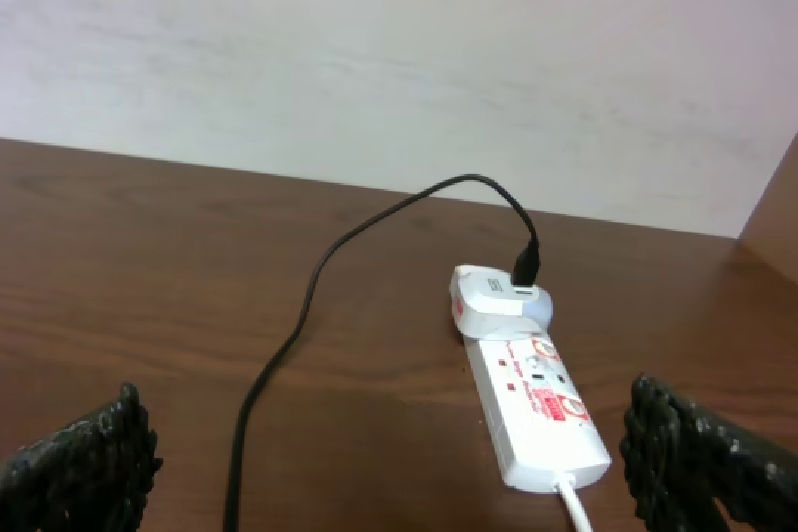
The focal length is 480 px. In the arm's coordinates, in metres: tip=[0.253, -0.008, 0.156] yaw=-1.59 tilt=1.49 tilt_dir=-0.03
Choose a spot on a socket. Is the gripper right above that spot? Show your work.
Socket: pixel (540, 407)
Spot straight below the gripper: below the picture
Error right in the picture ≈ 0.119 m
Error up in the picture ≈ 0.153 m
Picture right, in the arm's axes = (cos(yaw), sin(yaw)) = (cos(-1.59), sin(-1.59)) = (-0.019, -1.000)
Picture up, in the arm's axes = (-sin(yaw), cos(yaw)) = (1.000, -0.019)
Move = error right × picture right + error up × picture up = 0.119 × (-0.019, -1.000) + 0.153 × (1.000, -0.019) = (0.151, -0.122) m
Target = tip + move = (0.253, -0.008) + (0.151, -0.122) = (0.404, -0.130) m
Distance to move = √(0.151² + (-0.122)²) = 0.194 m
Lined up (within 0.02 m)? 0.194 ≥ 0.02, so no
